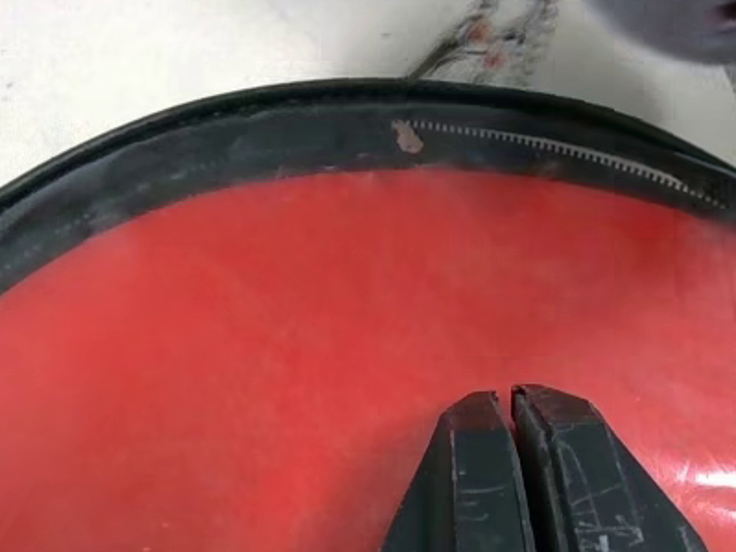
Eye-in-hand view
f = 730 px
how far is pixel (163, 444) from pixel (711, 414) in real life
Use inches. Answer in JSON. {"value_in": 3.3}
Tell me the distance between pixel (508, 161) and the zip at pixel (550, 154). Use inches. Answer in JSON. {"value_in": 0.3}
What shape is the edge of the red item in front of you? Curved, like an arc
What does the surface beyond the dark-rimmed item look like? A pale, whitish surface
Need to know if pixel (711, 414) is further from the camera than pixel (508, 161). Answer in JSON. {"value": false}
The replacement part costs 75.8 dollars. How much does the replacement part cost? The replacement part costs 75.8 dollars.
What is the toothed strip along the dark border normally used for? Opening and closing something
